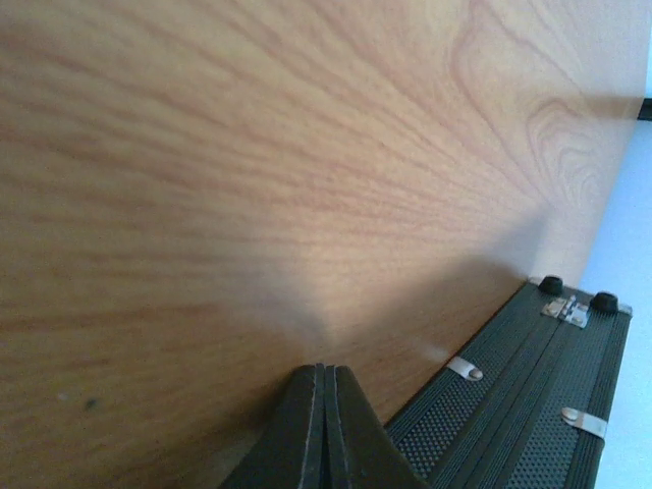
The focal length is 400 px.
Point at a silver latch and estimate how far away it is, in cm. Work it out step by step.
Pixel: (465, 369)
Edge pixels: (451, 360), (480, 378)
Apparent size = sqrt((480 - 451)^2 + (378 - 360)^2) = 34 px
Physical size ≈ 1.5 cm
Depth = focal length * physical size / apparent size = 400 * 1.5 / 34 = 17.6 cm
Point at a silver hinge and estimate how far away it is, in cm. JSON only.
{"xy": [566, 310], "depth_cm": 24.6}
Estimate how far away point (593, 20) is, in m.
0.221
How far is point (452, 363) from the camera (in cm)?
18.9
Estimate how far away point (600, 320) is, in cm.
23.2
